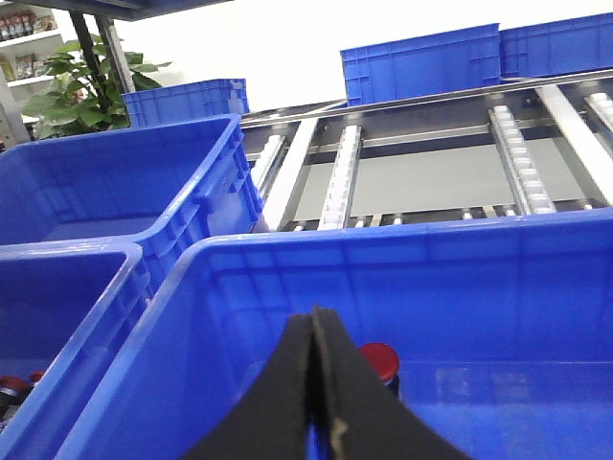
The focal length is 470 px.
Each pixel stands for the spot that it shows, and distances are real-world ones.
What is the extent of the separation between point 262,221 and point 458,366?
37.5 centimetres

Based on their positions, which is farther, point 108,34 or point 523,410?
point 108,34

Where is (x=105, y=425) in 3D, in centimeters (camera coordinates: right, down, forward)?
(-12.3, 12.8, 29.6)

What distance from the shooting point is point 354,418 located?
7.1cm

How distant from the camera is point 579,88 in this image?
93.1cm

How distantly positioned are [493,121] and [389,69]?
1.618ft

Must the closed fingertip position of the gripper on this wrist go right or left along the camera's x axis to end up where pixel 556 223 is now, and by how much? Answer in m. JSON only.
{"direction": "right", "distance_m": 0.187}

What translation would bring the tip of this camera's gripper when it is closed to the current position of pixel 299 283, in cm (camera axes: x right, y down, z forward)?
(-0.7, 2.7, 31.8)

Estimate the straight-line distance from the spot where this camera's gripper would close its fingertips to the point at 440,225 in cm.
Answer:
28.7

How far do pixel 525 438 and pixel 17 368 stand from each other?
1.841 feet

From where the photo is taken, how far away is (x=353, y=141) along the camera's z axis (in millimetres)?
980

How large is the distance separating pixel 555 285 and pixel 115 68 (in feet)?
6.707

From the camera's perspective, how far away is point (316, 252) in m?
0.411

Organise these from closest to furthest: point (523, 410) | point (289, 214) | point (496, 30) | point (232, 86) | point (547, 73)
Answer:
1. point (523, 410)
2. point (289, 214)
3. point (496, 30)
4. point (547, 73)
5. point (232, 86)

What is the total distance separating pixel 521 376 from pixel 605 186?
1.087 feet

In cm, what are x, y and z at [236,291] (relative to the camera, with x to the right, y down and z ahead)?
(-6.5, 7.0, 45.4)

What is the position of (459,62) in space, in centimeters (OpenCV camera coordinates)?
(43.1, -43.2, 131.4)

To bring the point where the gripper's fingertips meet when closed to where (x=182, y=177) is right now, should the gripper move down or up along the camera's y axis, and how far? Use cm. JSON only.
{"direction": "up", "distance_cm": 10.1}

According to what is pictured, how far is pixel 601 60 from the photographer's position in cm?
153.6

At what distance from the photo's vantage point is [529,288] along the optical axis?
393 millimetres

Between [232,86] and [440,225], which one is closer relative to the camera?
[440,225]

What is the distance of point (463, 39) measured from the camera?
1.294 meters

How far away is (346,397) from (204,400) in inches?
14.87

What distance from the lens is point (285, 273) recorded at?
43.1 centimetres

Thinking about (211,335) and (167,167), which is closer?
(211,335)

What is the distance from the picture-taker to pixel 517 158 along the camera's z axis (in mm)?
786

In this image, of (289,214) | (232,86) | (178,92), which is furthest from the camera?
(232,86)
